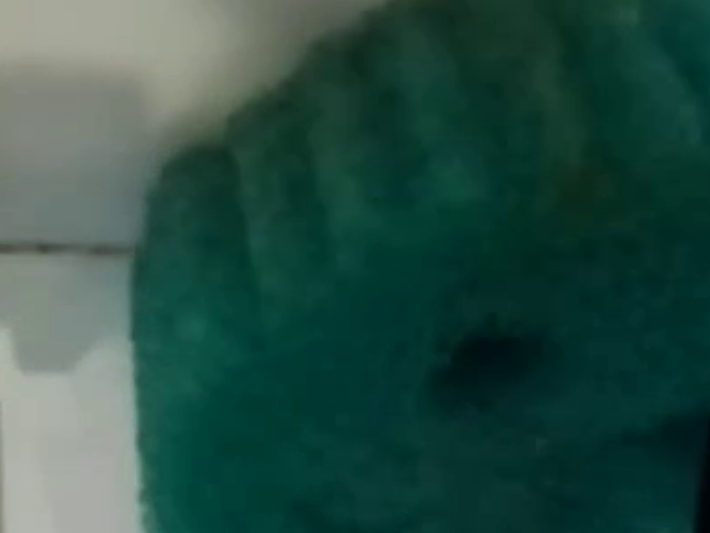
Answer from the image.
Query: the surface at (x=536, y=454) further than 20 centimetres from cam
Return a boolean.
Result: false
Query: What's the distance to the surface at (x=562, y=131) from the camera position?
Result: 13.1 centimetres
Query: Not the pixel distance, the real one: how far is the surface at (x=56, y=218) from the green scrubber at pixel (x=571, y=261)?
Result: 7.3 centimetres
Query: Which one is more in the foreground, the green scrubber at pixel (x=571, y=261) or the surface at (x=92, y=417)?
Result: the green scrubber at pixel (x=571, y=261)
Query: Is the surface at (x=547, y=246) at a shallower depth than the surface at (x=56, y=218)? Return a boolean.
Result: true
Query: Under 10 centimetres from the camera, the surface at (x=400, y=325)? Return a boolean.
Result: false
